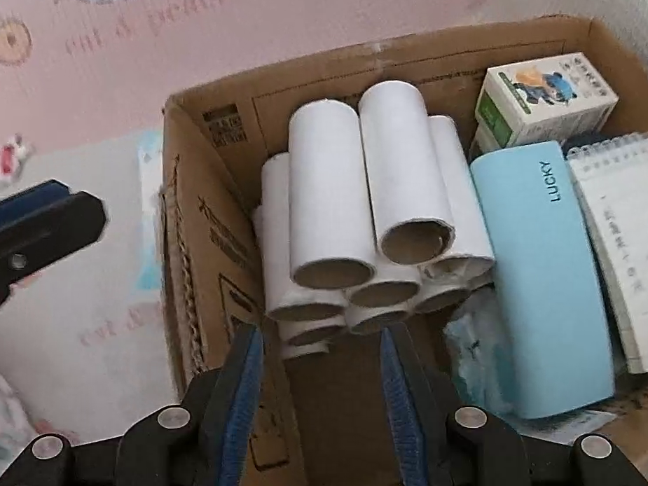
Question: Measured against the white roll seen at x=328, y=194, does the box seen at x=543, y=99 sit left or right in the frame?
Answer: right

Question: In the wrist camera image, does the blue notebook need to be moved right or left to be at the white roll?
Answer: left

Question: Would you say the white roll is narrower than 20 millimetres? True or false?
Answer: false

